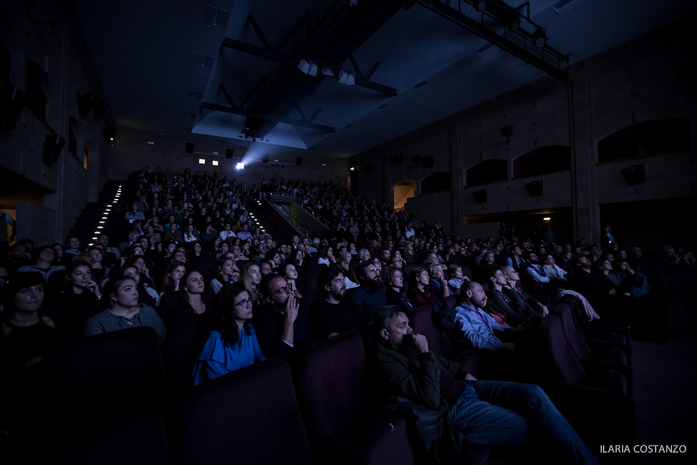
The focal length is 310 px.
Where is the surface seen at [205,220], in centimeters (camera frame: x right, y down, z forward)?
(-422, -36, 918)

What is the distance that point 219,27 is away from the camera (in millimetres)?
6816

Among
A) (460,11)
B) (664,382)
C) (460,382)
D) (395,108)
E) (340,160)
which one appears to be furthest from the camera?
(340,160)

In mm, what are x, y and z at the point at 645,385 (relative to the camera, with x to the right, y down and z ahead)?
(2657, 1364, 2789)

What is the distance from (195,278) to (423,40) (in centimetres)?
869

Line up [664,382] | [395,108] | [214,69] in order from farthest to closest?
1. [395,108]
2. [214,69]
3. [664,382]

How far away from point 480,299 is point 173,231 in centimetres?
687

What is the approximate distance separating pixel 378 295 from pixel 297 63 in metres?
7.52

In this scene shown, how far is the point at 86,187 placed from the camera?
900 cm

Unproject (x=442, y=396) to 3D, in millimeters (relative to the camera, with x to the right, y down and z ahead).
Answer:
(531, 930, 1769)

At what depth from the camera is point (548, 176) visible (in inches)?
409

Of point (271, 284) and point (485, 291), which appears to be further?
point (485, 291)

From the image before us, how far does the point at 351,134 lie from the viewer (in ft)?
51.3

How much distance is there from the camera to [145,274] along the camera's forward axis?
3809 millimetres

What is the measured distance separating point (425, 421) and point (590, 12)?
10.0 metres

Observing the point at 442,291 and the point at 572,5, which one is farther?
the point at 572,5

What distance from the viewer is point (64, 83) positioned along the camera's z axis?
661 cm

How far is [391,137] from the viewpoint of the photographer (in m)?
16.1

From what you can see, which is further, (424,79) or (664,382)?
(424,79)

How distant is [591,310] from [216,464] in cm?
367

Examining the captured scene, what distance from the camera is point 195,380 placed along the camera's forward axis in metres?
1.70

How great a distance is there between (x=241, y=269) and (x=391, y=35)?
8.09 meters

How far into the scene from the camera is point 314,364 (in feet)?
4.75
